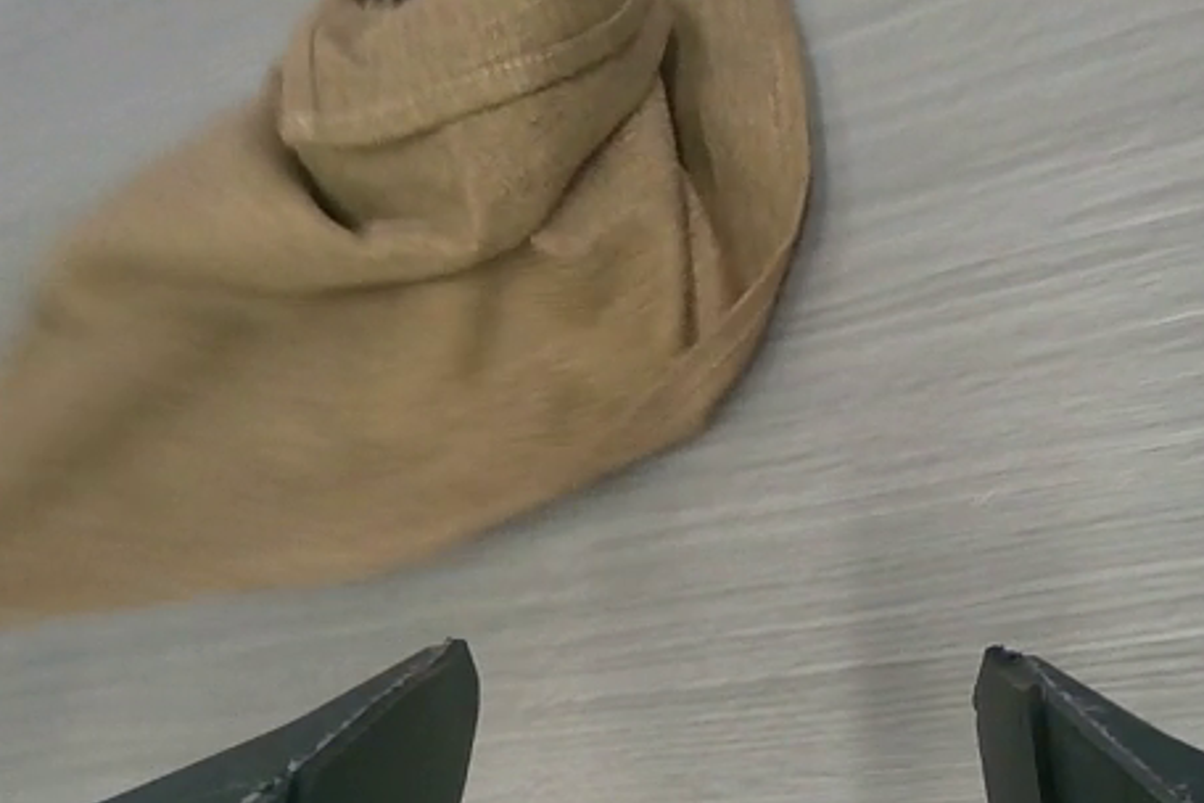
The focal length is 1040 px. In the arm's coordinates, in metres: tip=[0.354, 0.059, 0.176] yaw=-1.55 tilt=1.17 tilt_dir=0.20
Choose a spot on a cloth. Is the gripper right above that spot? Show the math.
Cloth: pixel (463, 273)
Going straight down, the gripper lands at: (950, 753)
Offset right in the picture ≈ -0.160 m
Offset up in the picture ≈ 0.170 m
Picture right, in the arm's axes = (cos(yaw), sin(yaw)) = (cos(-1.55), sin(-1.55)) = (0.021, -1.000)
Picture up, in the arm's axes = (-sin(yaw), cos(yaw)) = (1.000, 0.021)
Move = offset right * picture right + offset up * picture up = -0.160 * (0.021, -1.000) + 0.170 * (1.000, 0.021) = (0.167, 0.164) m
New position = tip + move = (0.354, 0.059) + (0.167, 0.164) = (0.521, 0.223) m
Length of the move = sqrt(0.167^2 + 0.164^2) = 0.234 m
Lined up (within 0.02 m)? 0.234 >= 0.02, so no
